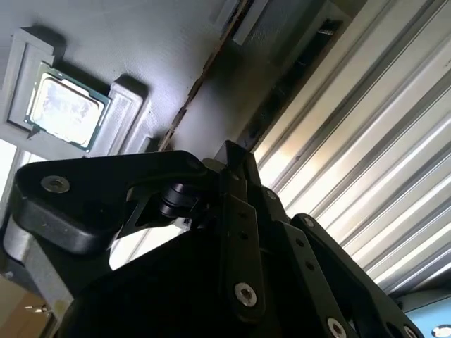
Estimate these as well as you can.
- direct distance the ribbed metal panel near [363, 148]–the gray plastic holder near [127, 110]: 150 millimetres.
